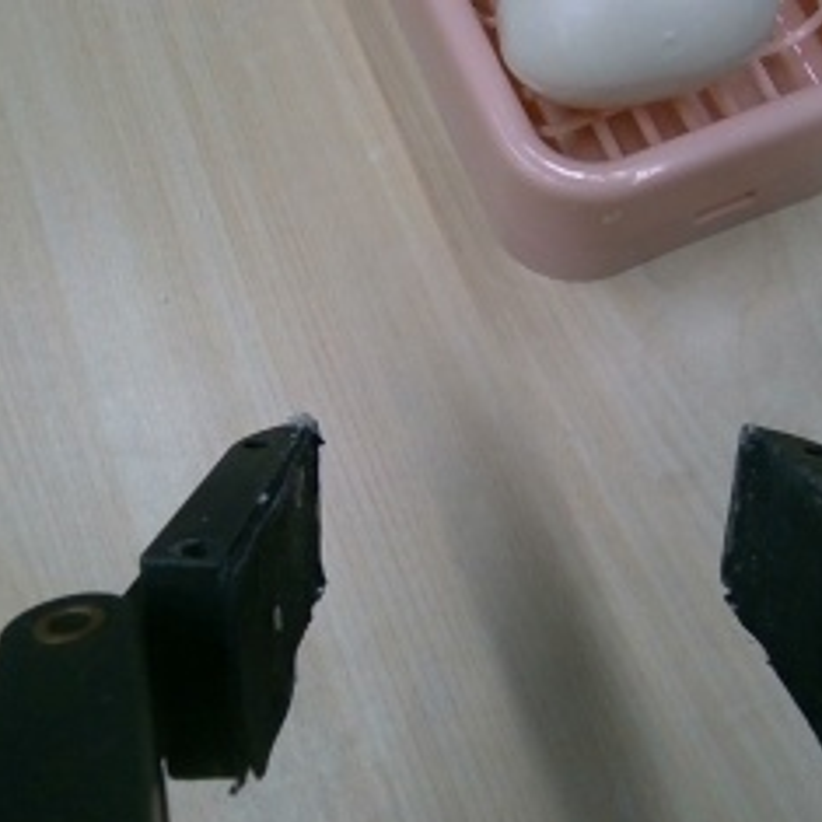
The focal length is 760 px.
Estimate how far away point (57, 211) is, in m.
0.18
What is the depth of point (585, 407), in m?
0.16
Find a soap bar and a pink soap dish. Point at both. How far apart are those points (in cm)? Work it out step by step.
Soap bar: pixel (603, 54), depth ≈ 13.4 cm
Pink soap dish: pixel (606, 183), depth ≈ 13.6 cm
Offset in the image plane ≈ 2.2 cm
Depth offset = 13.6 − 13.4 = 0.2 cm
Distance = √(offset in the image plane² + depth offset²) = √(2.2² + 0.2²) = 2.2 cm
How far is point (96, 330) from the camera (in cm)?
17.4
